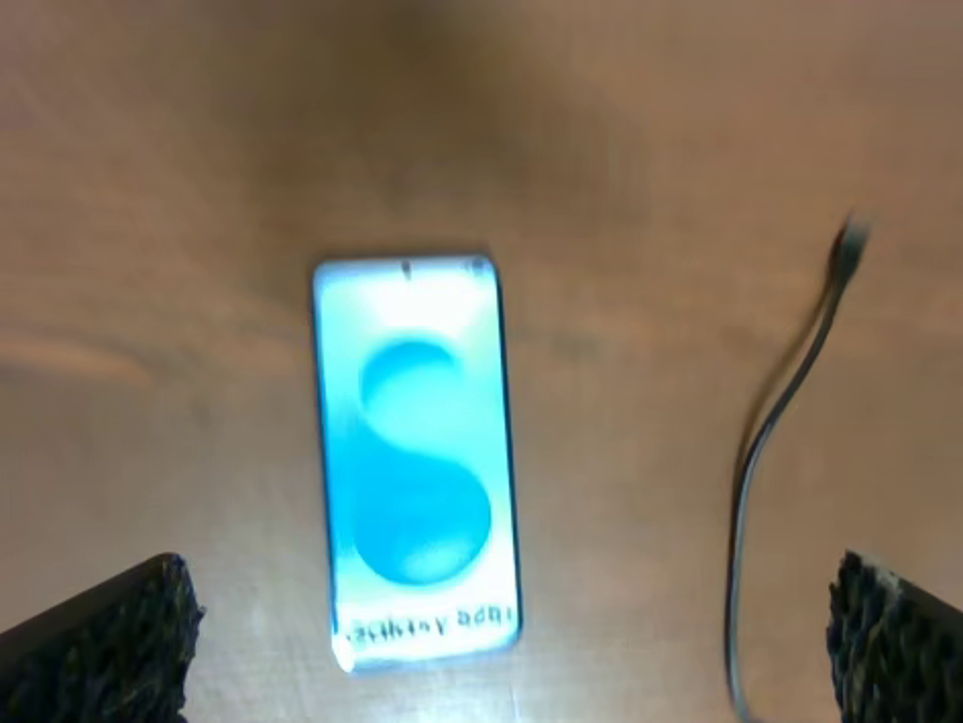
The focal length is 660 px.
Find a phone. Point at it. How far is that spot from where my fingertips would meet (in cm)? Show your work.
Where the fingertips would meet: pixel (520, 601), depth ≈ 9.5 cm
Phone: pixel (410, 308), depth ≈ 26.3 cm
Ahead = object depth − fingertip depth = 26.3 − 9.5 = 16.8 cm
Right of the fingertips ≈ -4.5 cm
Down from the fingertips ≈ -5.7 cm
Total distance = √(ahead² + right² + down²) = √(16.8² + (-4.5)² + (-5.7)²) = 18.3 cm
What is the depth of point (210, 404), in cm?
25.3
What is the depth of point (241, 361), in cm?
25.6
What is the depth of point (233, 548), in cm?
25.4
